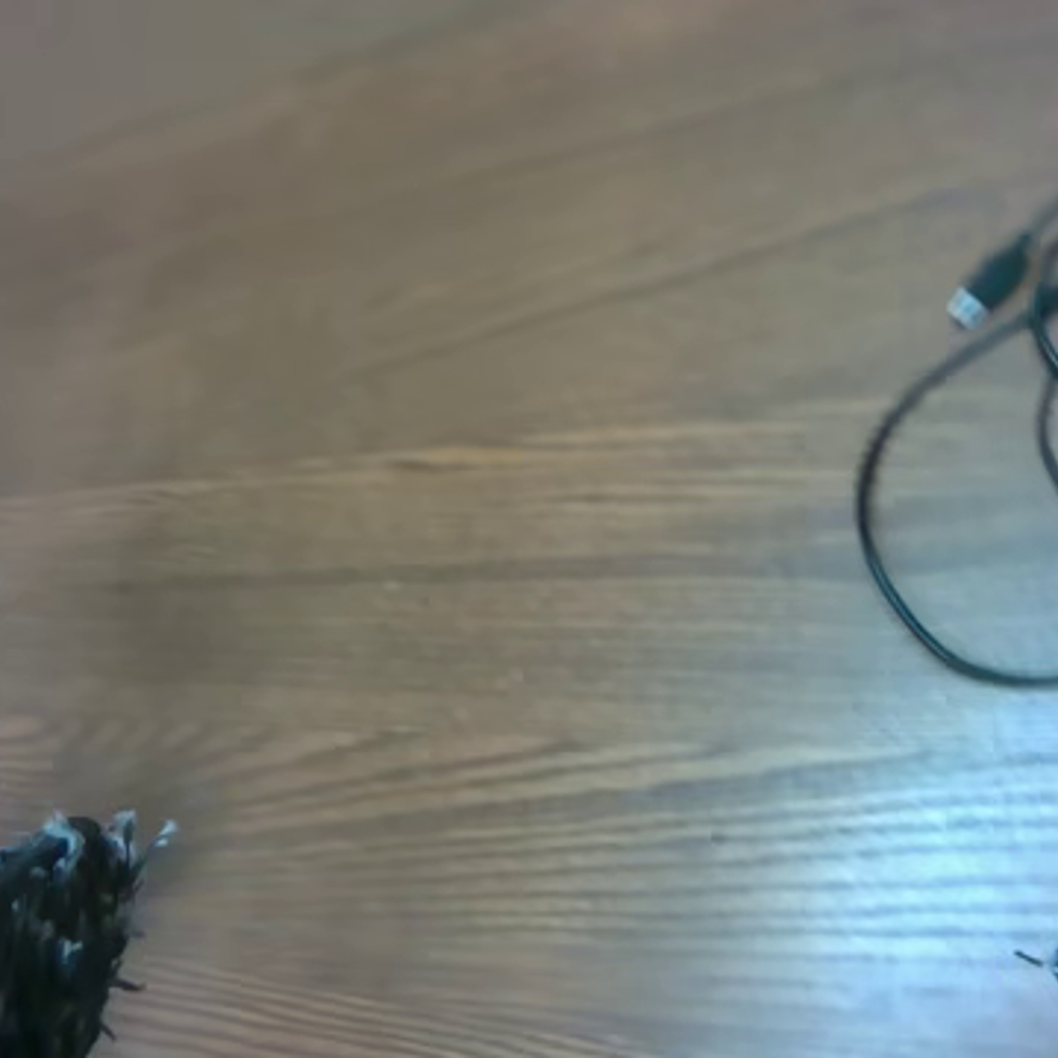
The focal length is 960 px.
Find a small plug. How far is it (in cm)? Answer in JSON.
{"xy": [991, 283], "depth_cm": 44.1}
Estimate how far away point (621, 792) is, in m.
0.422
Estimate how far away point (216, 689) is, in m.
0.546
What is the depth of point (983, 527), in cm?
40.3
